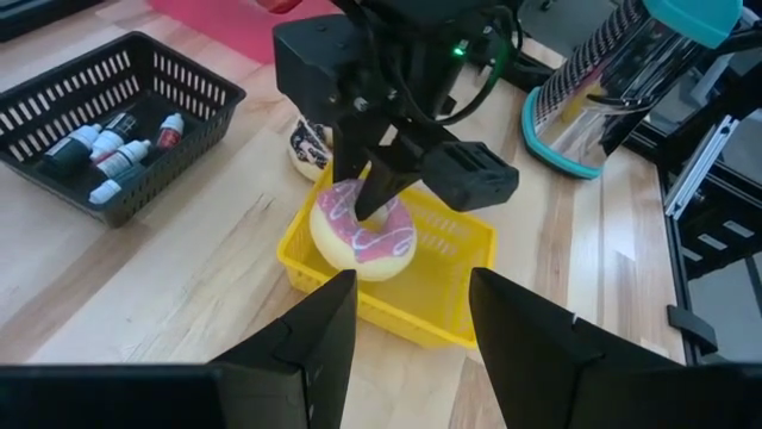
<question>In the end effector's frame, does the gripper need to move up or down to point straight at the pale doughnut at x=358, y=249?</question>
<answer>down</answer>
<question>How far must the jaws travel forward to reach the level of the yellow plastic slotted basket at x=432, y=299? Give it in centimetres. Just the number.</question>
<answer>19.8</answer>
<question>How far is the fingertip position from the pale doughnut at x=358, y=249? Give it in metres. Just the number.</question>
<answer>0.151</answer>
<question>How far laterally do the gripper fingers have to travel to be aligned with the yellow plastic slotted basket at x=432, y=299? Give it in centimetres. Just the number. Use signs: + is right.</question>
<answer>3.2</answer>
